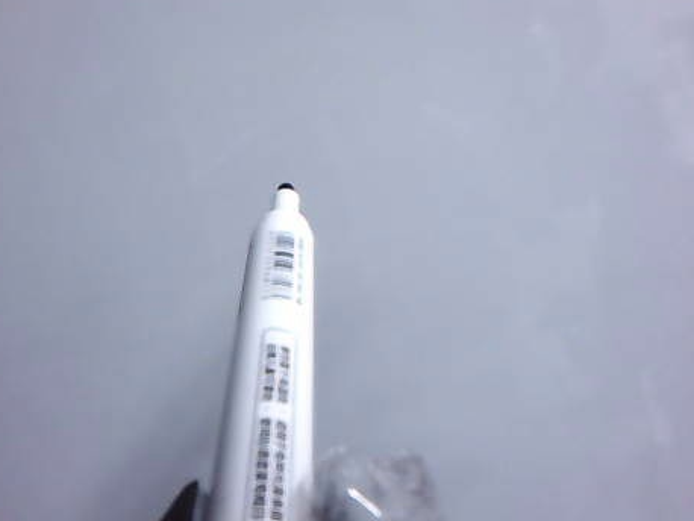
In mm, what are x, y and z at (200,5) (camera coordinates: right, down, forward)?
(-65, -114, 301)

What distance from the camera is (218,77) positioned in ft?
0.991

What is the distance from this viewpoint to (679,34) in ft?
0.896

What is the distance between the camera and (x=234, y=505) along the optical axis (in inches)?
3.95

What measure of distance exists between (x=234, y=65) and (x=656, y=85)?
177 millimetres

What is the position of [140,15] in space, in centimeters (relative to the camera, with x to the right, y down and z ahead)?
(-9.3, -11.0, 30.4)

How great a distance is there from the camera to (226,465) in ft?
0.348

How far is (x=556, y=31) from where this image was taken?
0.914 ft

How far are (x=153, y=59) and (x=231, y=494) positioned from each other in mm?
247

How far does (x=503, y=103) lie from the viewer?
288 millimetres

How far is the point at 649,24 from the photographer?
273 mm

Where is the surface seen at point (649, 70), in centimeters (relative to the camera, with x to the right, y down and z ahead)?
(12.1, -7.6, 27.7)

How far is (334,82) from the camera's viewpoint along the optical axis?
0.297m

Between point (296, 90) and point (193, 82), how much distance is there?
1.84 inches

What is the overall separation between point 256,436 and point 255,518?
14 millimetres

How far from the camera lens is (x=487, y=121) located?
0.289 meters
